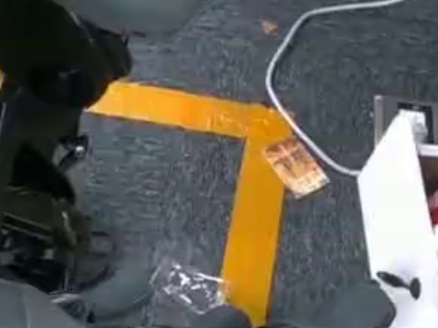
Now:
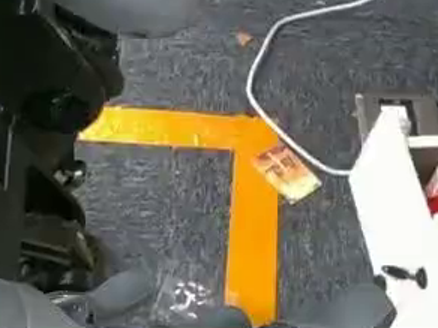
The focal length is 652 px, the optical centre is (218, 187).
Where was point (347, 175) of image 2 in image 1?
[356, 176]
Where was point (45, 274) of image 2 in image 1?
[27, 249]
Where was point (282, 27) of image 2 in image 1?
[309, 19]
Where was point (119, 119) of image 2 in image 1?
[134, 95]
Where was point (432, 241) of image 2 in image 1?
[430, 253]
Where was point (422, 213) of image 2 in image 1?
[423, 223]
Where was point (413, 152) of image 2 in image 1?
[424, 160]
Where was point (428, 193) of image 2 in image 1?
[432, 204]
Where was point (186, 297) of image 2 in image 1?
[181, 279]
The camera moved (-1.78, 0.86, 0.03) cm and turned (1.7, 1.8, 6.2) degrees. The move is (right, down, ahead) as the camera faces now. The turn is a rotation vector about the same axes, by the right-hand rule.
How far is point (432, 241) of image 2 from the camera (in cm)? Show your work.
In image 1: (430, 253)
Lens distortion: small
With the camera's turn undone = (430, 253) rotated by (-1.7, -1.8, -6.2) degrees = (415, 250)
Disparity in x = 415 - 432 = -17 px
Pixels from centre = 415 - 218 = 197 px
Depth = (focal length * move right - pixels from centre * move ahead) / disparity = (652 * (-1.78) - 197 * 0.03) / (-17) = (-1160.56 - 5.91) / (-17) = -1166.47 / (-17) = 68.6 cm
